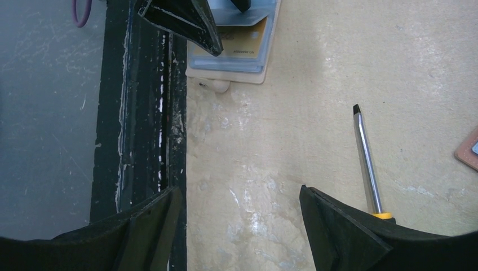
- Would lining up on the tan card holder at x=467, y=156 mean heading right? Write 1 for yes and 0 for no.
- 1
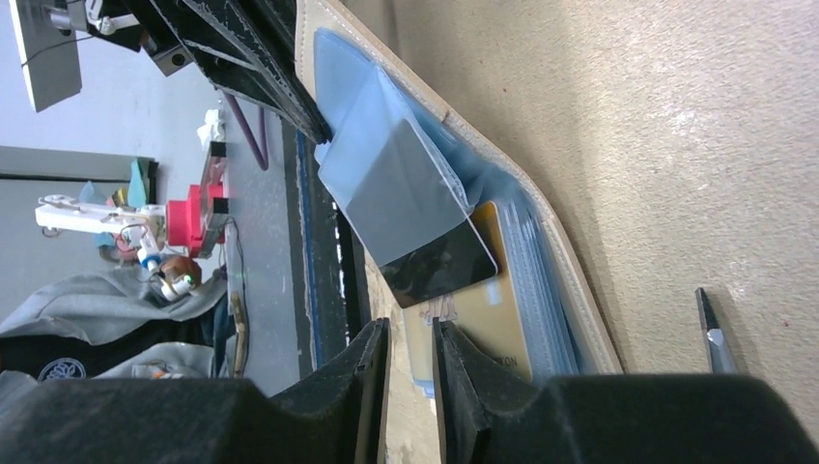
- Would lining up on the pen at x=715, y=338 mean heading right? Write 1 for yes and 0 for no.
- 1
